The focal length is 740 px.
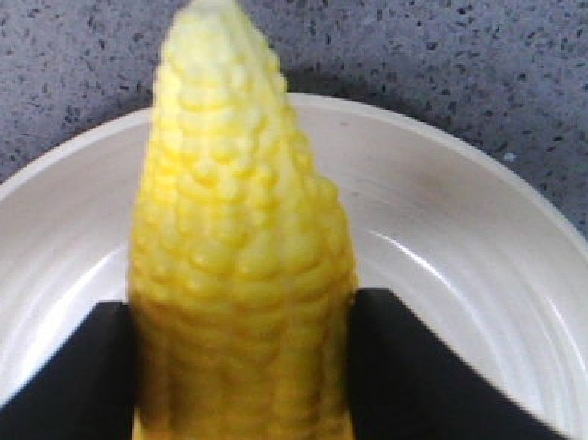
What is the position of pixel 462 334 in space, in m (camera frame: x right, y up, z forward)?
(0.044, -0.030, 0.205)

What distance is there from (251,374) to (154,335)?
16 millimetres

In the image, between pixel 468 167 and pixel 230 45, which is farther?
pixel 468 167

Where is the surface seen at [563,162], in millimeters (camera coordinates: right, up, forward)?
(73, 16, 211)

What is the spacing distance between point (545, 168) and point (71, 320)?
0.13 m

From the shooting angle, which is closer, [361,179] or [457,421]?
[457,421]

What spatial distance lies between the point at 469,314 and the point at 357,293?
0.307 ft

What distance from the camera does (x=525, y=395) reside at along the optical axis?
0.679 feet

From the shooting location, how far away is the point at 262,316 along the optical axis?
0.11 m

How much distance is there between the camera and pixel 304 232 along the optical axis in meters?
0.11

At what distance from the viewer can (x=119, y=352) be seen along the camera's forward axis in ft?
0.34

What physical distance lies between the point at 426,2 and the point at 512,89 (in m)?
0.03

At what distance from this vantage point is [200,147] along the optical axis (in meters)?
0.10

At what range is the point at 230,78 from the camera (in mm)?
103

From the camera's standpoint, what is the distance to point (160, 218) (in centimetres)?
10.8

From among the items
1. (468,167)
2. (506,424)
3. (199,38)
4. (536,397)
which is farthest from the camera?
(536,397)

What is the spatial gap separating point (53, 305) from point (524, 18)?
14.8 cm

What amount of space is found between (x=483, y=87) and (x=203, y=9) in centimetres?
12.0

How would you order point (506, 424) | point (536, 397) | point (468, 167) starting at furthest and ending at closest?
point (536, 397)
point (468, 167)
point (506, 424)

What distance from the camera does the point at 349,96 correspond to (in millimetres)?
202

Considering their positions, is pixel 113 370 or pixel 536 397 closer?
pixel 113 370

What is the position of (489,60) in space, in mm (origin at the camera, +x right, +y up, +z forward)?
(53, 44, 205)

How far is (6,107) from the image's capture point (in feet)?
0.63
